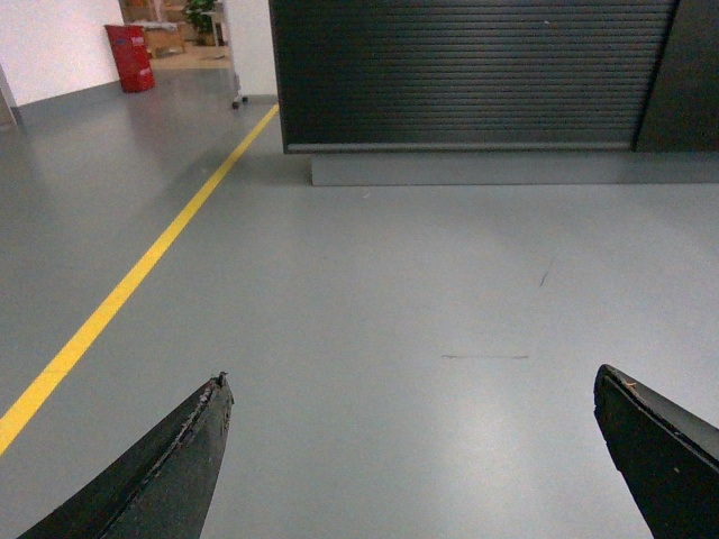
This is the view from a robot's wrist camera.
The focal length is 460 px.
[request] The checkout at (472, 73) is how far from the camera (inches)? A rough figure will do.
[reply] around 62 inches
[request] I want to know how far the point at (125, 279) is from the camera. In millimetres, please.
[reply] around 1216 millimetres
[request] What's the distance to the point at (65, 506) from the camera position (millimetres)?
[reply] around 65 millimetres
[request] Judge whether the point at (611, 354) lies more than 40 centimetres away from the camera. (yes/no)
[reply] yes
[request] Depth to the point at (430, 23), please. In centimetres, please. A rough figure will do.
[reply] around 151 centimetres
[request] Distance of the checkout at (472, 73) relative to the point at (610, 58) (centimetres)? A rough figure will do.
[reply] around 48 centimetres
